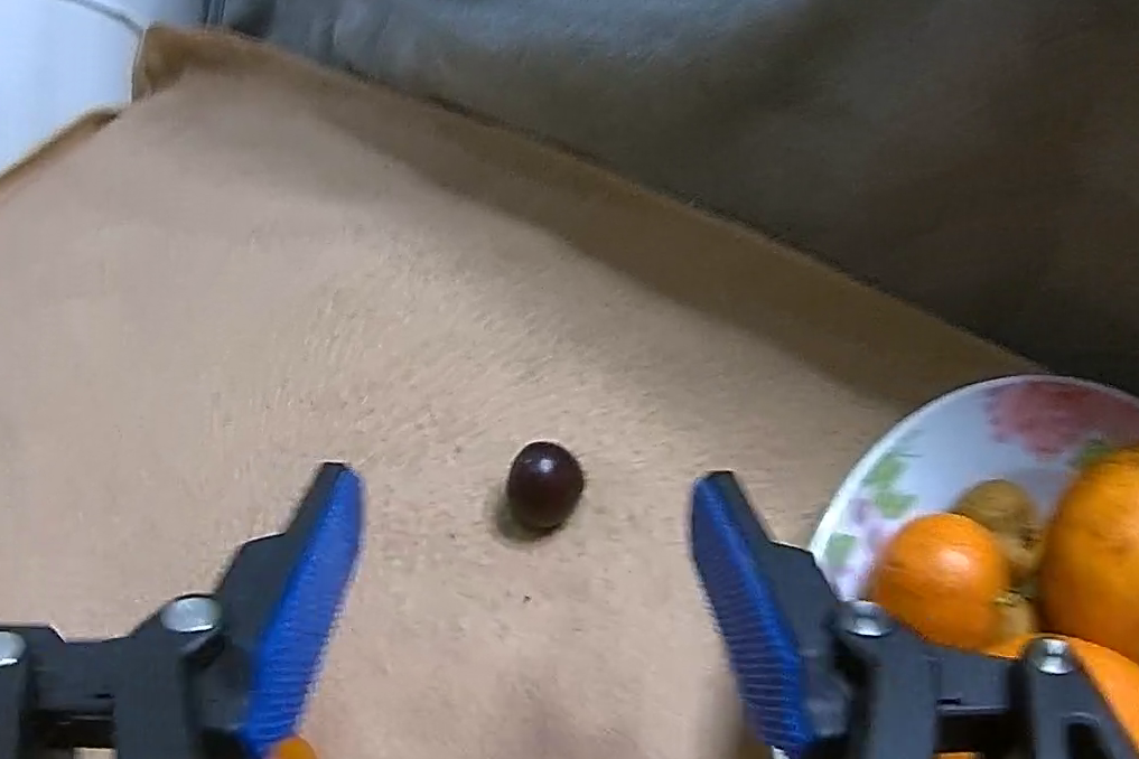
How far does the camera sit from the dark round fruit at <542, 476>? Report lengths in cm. 18
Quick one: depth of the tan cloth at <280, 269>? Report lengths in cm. 26
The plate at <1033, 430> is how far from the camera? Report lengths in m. 0.16
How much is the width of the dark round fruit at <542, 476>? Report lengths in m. 0.02
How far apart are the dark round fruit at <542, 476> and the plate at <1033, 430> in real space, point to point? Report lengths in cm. 15
